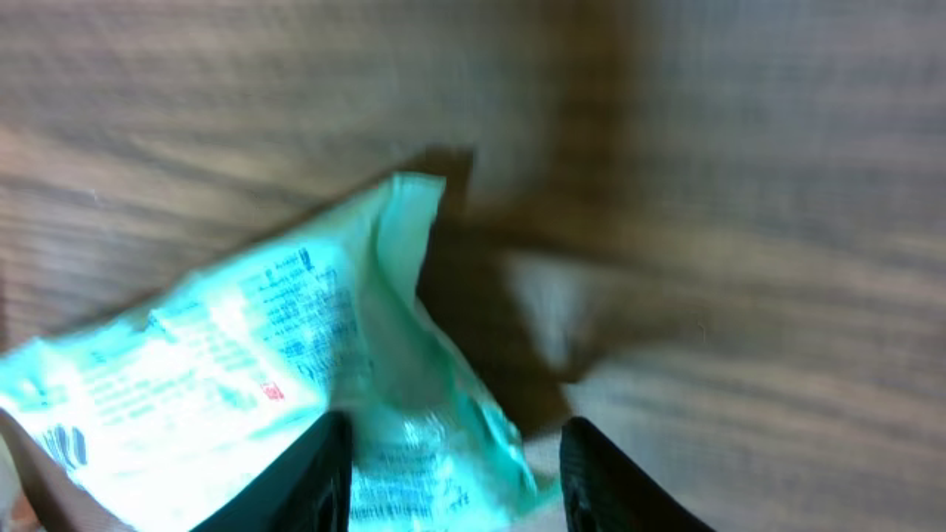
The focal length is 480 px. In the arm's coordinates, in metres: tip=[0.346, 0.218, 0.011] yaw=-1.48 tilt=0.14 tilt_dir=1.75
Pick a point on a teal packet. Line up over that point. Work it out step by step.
Teal packet: at (166, 398)
Spot straight below the gripper: (472, 418)
Gap right in the image: about -0.074 m
Gap up in the image: about -0.006 m, ignoring height (the point only appears above the landing spot because of the viewpoint)
Image right, in the arm's axes = (cos(yaw), sin(yaw)) = (cos(-1.48), sin(-1.48)) = (0.091, -0.996)
Image up, in the arm's axes = (-sin(yaw), cos(yaw)) = (0.996, 0.091)
Move = gap right * image right + gap up * image up = -0.074 * (0.091, -0.996) + (-0.006) * (0.996, 0.091) = (-0.013, 0.073) m
Goal = tip + move = (0.346, 0.218) + (-0.013, 0.073) = (0.333, 0.291) m
Distance to move = sqrt((-0.013)^2 + 0.073^2) = 0.074 m
Lined up already (within 0.02 m)? 0.074 >= 0.02, so no
